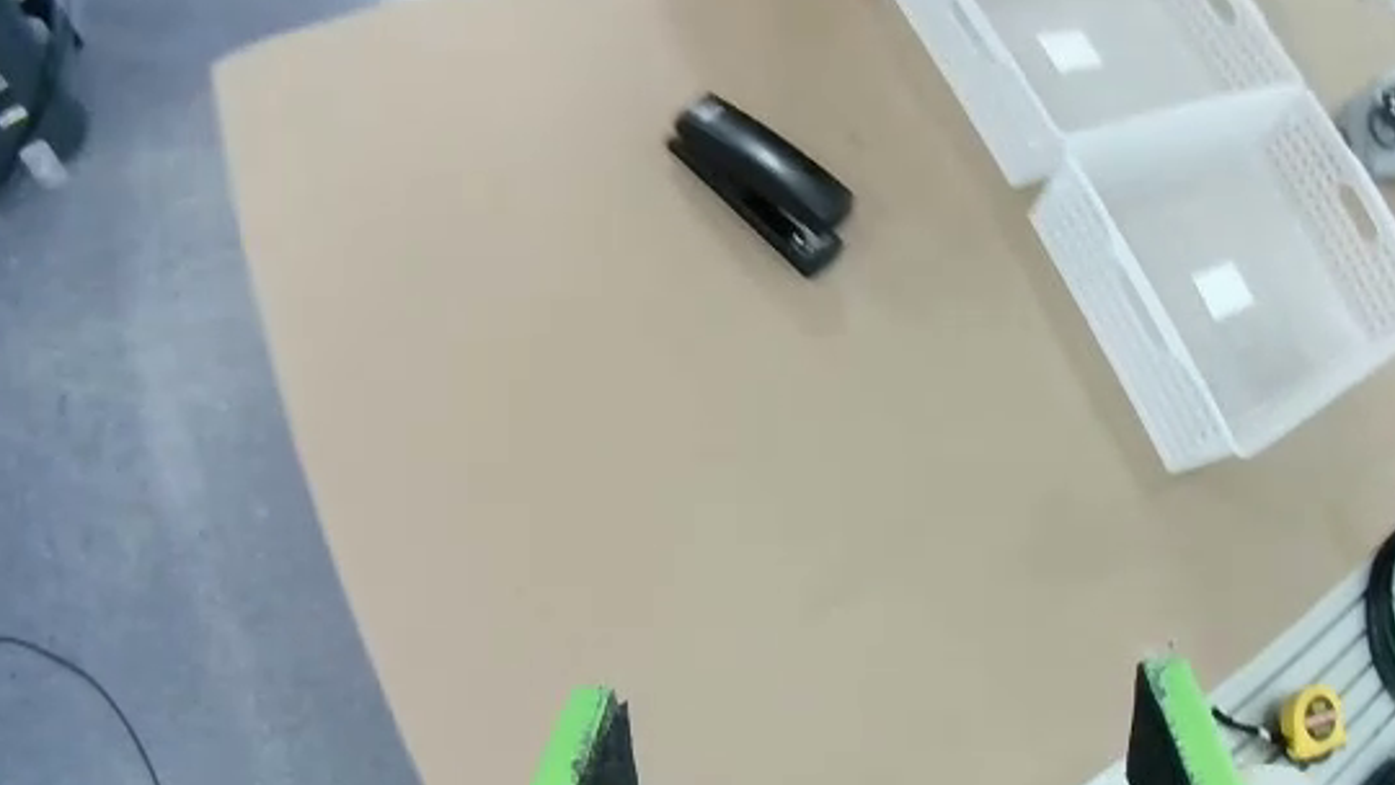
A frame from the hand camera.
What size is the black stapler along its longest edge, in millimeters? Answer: 119 millimetres
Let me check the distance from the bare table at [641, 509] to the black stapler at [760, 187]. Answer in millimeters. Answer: 189 millimetres
